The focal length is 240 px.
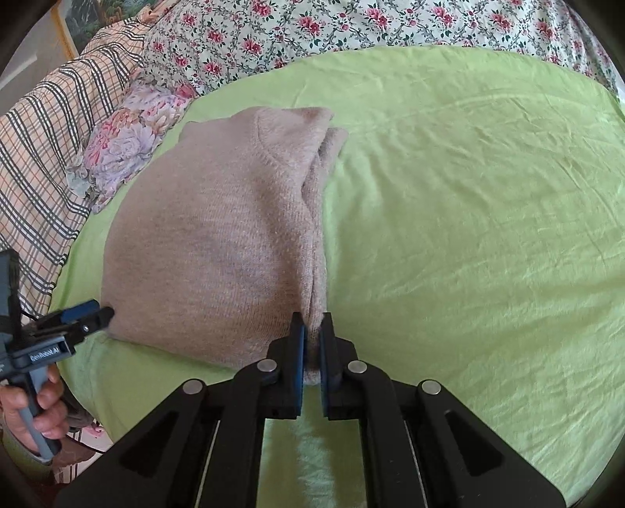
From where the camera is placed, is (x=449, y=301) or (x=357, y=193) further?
(x=357, y=193)

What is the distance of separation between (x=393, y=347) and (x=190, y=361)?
12.3 cm

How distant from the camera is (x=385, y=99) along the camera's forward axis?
278 millimetres

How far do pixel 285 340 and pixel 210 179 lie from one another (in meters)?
0.137

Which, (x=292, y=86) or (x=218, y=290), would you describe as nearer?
(x=218, y=290)

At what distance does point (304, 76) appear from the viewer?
0.369 meters

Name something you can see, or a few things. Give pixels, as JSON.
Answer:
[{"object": "rose-print bedspread", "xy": [351, 27]}, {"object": "plaid blanket", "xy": [42, 167]}]

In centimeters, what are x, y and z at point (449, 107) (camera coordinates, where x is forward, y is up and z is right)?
(22.4, 19.5, 17.9)

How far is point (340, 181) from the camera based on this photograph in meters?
0.208

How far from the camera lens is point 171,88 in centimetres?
49.9

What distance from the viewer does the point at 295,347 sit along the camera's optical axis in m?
0.090

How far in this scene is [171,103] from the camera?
0.497 metres

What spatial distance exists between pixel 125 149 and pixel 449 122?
69.6 centimetres

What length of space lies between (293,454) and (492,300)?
12.6 cm

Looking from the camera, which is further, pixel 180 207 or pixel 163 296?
pixel 180 207

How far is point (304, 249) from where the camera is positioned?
127 mm

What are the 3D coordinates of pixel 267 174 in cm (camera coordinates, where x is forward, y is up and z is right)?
(15.6, 5.8, -2.9)

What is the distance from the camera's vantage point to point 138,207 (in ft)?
0.572
